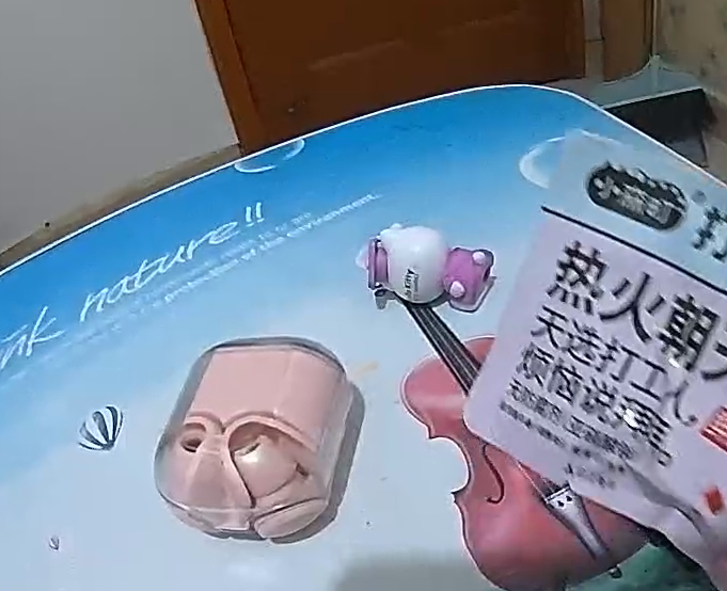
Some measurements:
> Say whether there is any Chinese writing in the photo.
Yes, there is.
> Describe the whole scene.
A printed tabletop with a sky design holds a rounded case with a clear cover and a small figurine. A packet with Chinese writing is in view on the right. Behind the table are a pale wall and a brown wooden panel.
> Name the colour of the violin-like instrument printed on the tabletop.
The printed instrument is a pinkish red.
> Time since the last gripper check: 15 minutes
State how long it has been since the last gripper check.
15 minutes.
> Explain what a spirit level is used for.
A spirit level is used to check whether a surface is perfectly horizontal or vertical.
> Could you estimate how much farther the table at (142, 298) is from the camera than the small purple-and-white figurine at (425, 266)?
52 millimeters
> I want to know how far the pink toy case at (254, 452) is from the camera.
124 millimeters
